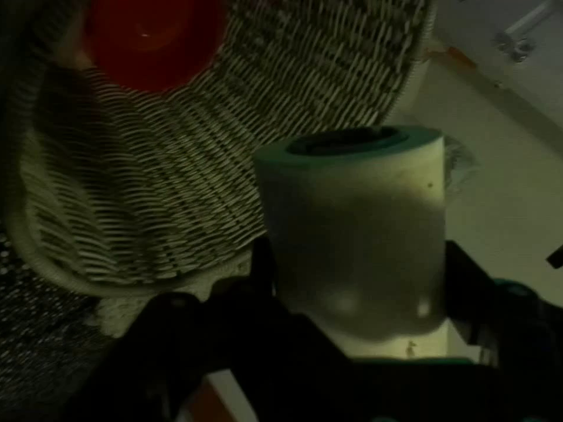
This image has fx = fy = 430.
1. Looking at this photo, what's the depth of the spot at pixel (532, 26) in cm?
roughly 113.0 centimetres
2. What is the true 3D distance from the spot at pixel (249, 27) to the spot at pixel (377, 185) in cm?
roughly 35.3 centimetres
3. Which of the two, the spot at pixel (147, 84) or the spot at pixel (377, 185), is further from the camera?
the spot at pixel (147, 84)
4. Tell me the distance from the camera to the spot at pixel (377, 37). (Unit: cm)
roughly 34.5 centimetres
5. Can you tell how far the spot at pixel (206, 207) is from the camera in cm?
roughly 37.3 centimetres
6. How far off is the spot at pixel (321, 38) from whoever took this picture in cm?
roughly 38.0 centimetres
